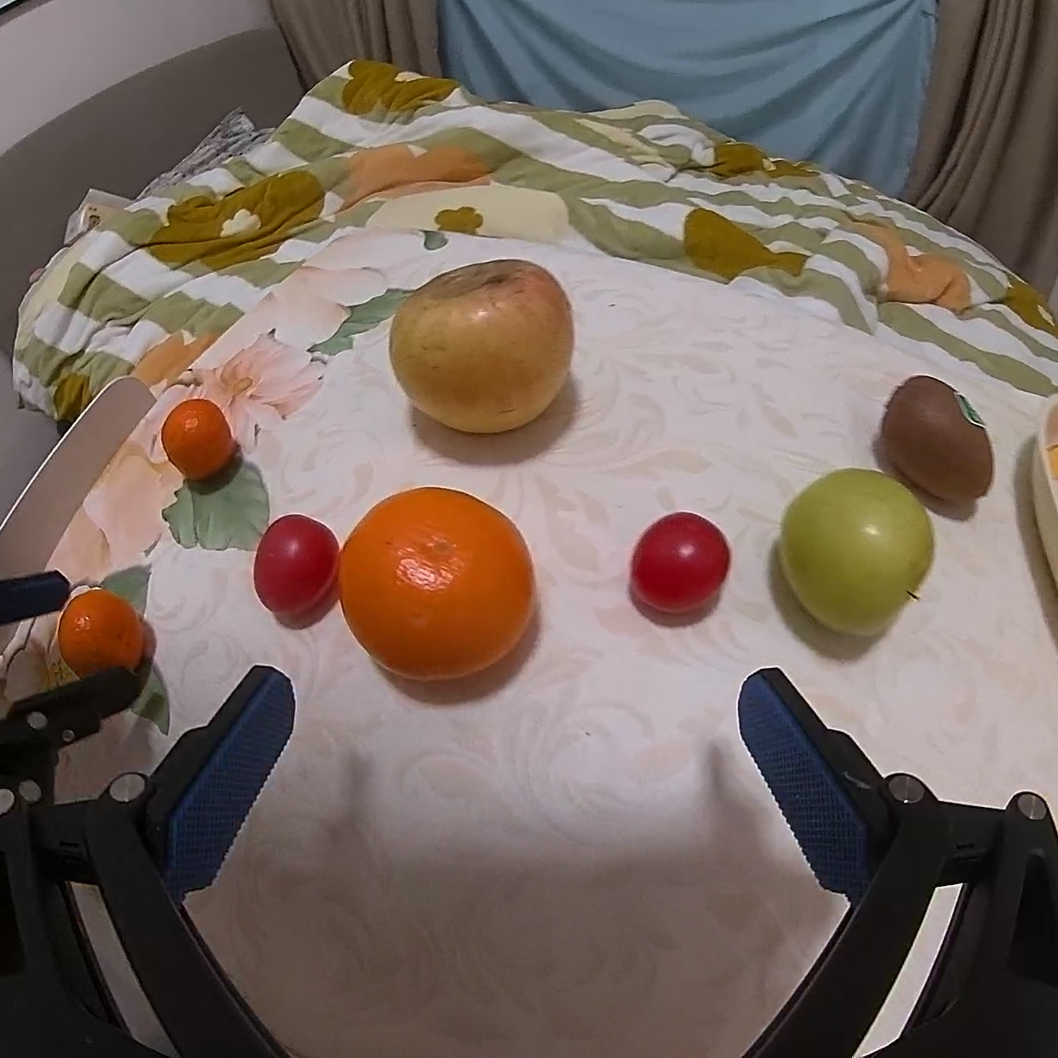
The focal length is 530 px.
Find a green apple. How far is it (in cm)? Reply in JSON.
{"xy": [855, 536], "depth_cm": 13.3}
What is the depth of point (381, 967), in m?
0.113
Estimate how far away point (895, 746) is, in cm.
13.5
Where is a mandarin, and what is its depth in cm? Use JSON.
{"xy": [436, 580], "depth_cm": 13.6}
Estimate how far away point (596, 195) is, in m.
0.665
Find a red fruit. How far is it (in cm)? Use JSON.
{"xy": [682, 560], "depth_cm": 15.6}
